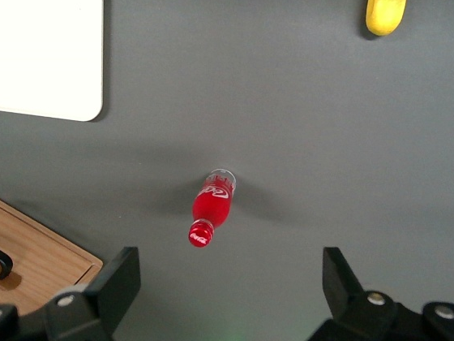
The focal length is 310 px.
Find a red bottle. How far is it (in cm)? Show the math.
Pixel: (212, 206)
Edges: (194, 200), (227, 216)
Size in the image = √((227 − 194)² + (216 − 200)²) = 37 px
Physical size ≈ 5.1 cm
Distance from the camera = focal length × physical size ÷ size in the image = 310 × 5.1 ÷ 37 = 42.7 cm
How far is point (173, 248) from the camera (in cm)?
59.2
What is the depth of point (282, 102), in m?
0.518
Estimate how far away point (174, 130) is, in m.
0.535
